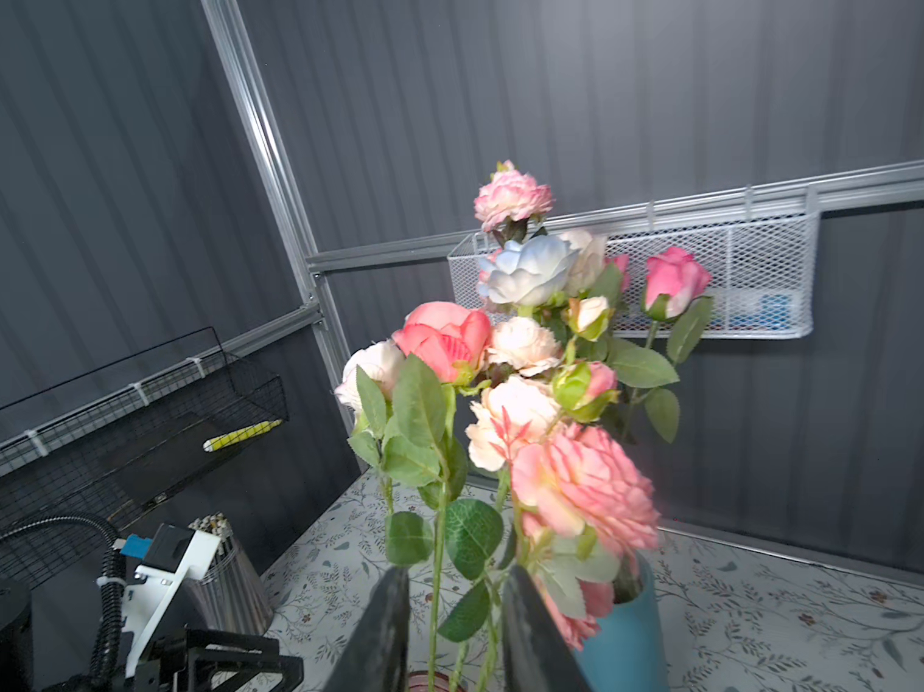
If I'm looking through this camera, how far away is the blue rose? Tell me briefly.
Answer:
31.8 cm.
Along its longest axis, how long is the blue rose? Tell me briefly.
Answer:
7.1 cm, roughly.
